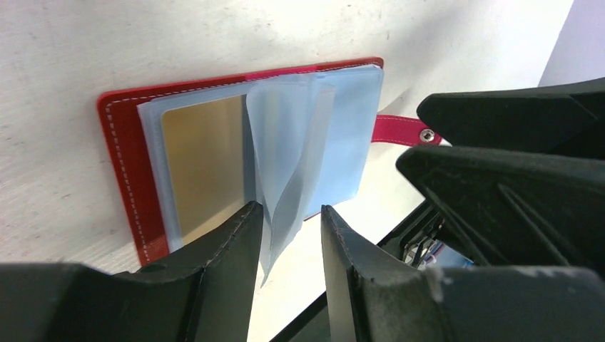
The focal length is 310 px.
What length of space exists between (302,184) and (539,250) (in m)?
0.114

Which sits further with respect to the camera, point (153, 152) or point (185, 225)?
point (185, 225)

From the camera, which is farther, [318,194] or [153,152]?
[318,194]

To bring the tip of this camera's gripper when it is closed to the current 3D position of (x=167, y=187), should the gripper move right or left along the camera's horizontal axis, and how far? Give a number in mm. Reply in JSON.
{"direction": "left", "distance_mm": 55}

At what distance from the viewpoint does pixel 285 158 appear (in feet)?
0.566

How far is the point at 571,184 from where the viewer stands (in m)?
0.098

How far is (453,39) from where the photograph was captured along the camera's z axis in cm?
24.8

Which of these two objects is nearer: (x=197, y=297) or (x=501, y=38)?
(x=197, y=297)

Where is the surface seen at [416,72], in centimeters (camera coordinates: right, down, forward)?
(8.8, -7.8, 23.4)

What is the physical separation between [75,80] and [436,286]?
117mm

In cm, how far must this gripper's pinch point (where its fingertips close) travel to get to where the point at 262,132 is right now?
4.2

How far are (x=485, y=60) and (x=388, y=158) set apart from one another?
0.158 metres

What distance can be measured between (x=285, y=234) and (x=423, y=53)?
166 millimetres

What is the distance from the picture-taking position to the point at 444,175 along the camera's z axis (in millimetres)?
118

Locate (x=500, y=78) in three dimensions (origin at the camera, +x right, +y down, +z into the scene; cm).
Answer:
(23.6, -11.5, 36.2)

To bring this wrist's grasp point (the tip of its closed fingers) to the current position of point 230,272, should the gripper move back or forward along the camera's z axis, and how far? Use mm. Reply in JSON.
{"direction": "back", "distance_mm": 62}

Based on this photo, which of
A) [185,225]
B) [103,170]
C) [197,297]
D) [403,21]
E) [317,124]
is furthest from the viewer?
[403,21]

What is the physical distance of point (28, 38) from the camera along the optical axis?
87 mm

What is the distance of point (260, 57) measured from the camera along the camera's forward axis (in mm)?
139

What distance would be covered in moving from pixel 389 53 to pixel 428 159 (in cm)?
11.2

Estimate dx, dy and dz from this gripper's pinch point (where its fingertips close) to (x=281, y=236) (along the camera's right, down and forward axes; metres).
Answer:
(-0.007, 0.021, 0.040)

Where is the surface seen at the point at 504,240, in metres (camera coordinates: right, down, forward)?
(0.079, 0.025, 0.118)

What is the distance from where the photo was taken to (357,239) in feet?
0.321

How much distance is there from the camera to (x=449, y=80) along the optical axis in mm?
277

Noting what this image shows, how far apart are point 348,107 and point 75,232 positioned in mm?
151

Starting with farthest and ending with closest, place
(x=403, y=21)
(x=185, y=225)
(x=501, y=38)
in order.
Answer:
(x=501, y=38) → (x=403, y=21) → (x=185, y=225)

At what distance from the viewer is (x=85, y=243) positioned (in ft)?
0.411
